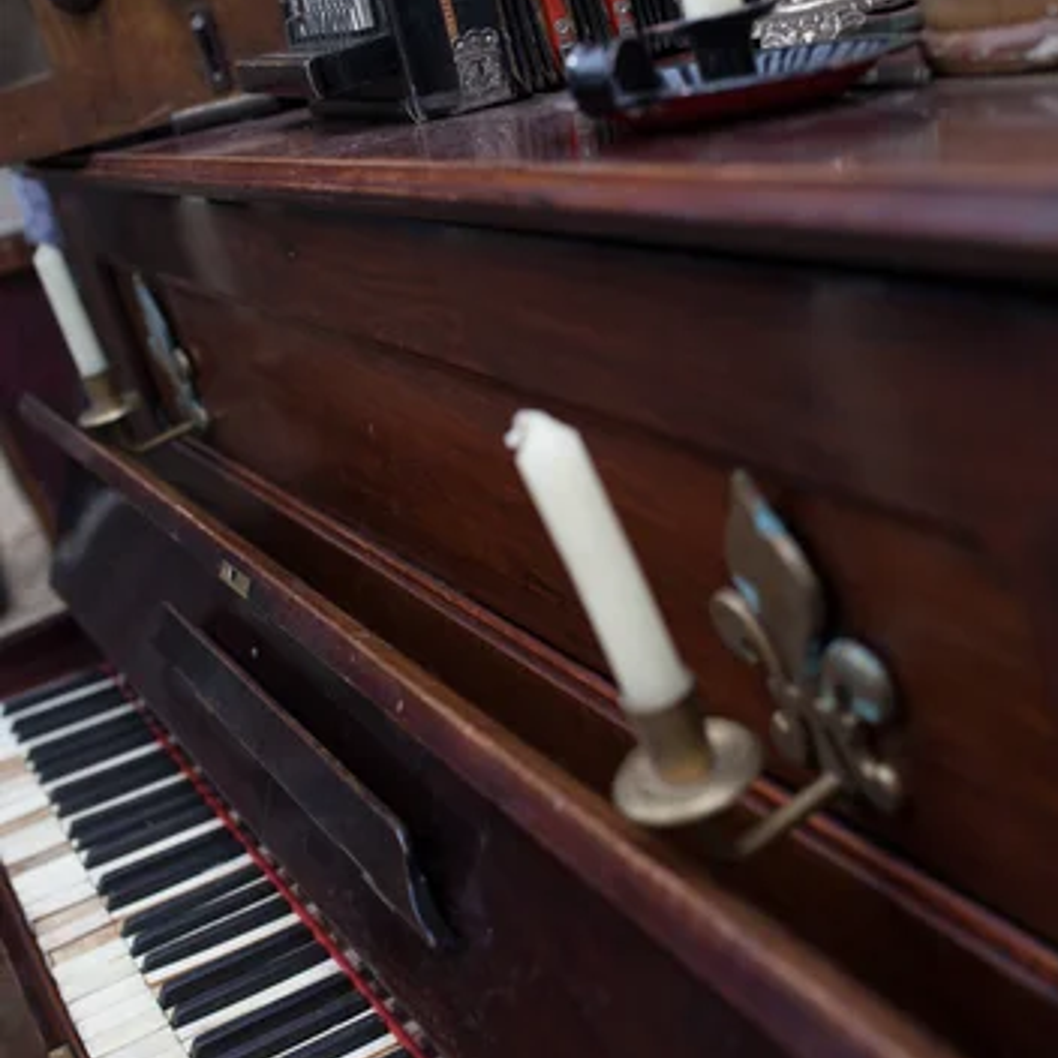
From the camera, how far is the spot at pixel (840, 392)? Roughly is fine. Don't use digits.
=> One hundred ten centimetres.
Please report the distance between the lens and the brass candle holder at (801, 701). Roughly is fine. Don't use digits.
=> One hundred twenty-two centimetres.
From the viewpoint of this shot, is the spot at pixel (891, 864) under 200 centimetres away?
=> Yes.
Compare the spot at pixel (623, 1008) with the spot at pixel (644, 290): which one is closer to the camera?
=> The spot at pixel (644, 290).
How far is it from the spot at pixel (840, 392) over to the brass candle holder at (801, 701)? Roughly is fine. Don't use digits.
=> Nineteen centimetres.
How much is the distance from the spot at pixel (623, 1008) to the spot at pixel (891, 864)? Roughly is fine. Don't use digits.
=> Twenty-four centimetres.
